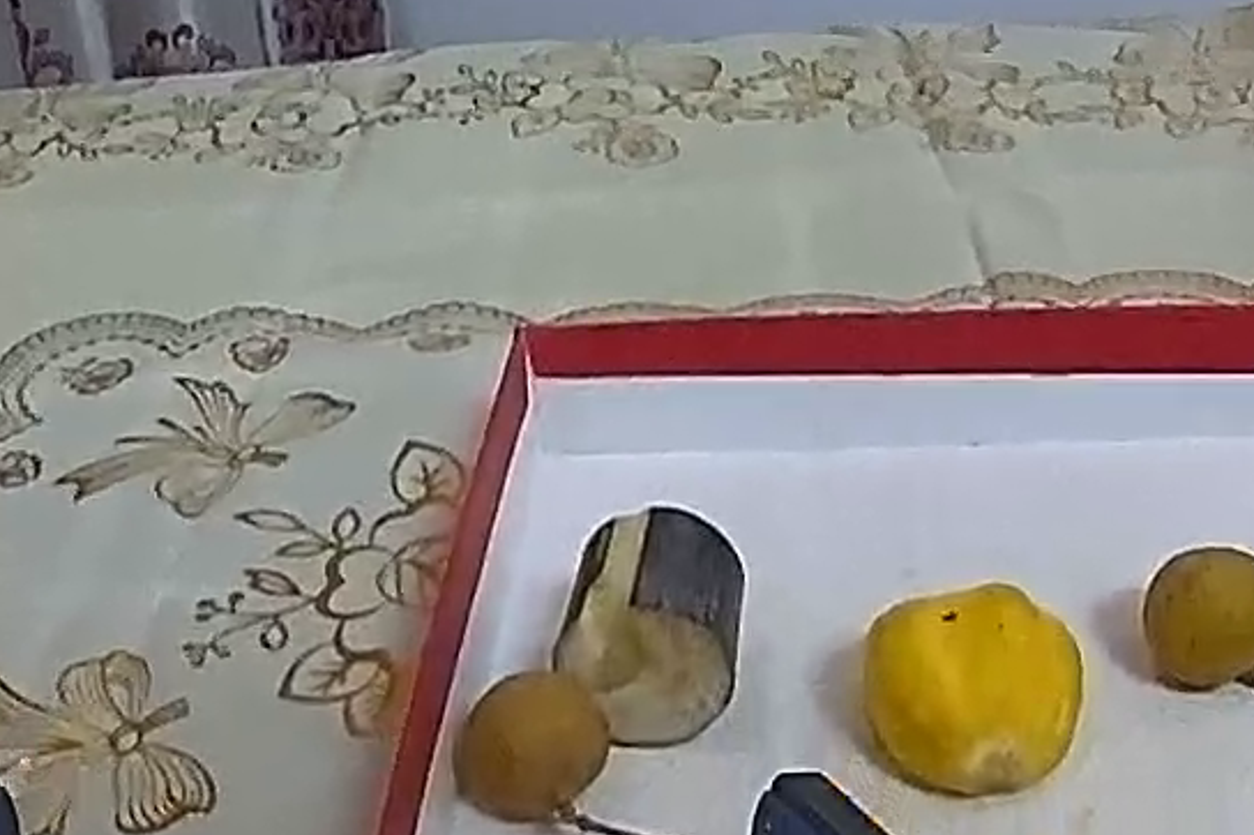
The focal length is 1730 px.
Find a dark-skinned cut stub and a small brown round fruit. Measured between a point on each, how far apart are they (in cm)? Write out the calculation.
Dark-skinned cut stub: at (653, 626), depth ~ 31.7 cm
Small brown round fruit: at (533, 746), depth ~ 30.9 cm
Offset across the image ~ 3.1 cm
Depth offset = 31.7 - 30.9 = 0.8 cm
Straight-line distance = sqrt(offset across the image**2 + depth offset**2) = sqrt(3.1**2 + 0.8**2) = 3.2 cm
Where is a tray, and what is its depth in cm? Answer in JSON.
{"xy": [1098, 337], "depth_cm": 39.2}
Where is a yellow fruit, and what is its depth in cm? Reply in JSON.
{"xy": [971, 688], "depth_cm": 29.8}
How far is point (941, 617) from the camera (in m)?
0.31
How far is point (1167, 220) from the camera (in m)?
0.51
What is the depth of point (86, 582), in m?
0.41
